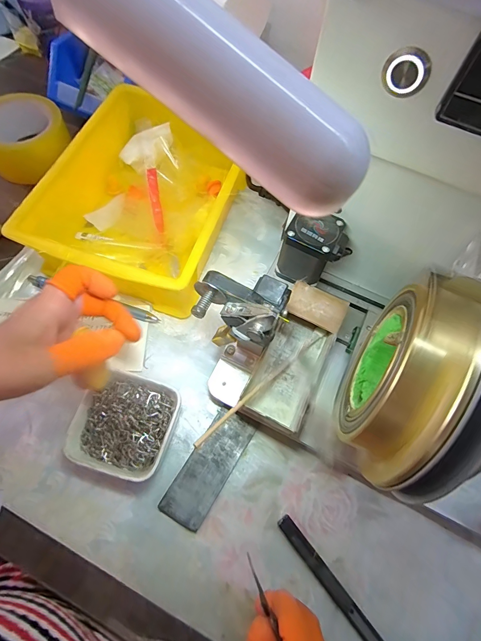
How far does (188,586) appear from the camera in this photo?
264mm

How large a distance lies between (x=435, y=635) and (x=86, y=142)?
21.24 inches

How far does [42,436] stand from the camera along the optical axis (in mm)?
304

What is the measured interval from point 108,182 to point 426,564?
19.35 inches

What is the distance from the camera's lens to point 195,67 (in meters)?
0.079

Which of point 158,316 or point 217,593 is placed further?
point 158,316

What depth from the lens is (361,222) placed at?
12.48 inches

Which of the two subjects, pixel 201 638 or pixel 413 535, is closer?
pixel 201 638

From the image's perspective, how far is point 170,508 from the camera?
28.2 cm

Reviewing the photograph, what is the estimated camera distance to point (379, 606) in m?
0.266

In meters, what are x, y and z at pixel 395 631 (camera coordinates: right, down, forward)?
(0.118, 0.237, 0.260)

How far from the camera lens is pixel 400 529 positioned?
0.944ft

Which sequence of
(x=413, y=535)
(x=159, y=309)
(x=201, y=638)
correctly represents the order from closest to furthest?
1. (x=201, y=638)
2. (x=413, y=535)
3. (x=159, y=309)

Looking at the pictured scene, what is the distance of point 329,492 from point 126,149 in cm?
43.6

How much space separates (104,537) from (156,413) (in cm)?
10.4

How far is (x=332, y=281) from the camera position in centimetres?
34.1

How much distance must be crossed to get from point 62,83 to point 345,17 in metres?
0.438

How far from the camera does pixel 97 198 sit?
1.306 feet

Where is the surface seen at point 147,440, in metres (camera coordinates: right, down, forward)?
(-0.078, 0.100, 0.286)

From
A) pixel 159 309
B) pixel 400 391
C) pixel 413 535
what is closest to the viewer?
pixel 400 391

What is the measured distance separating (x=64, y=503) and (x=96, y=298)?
0.174m

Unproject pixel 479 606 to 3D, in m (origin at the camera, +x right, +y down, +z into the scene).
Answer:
(0.185, 0.221, 0.264)

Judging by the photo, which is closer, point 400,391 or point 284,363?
point 400,391
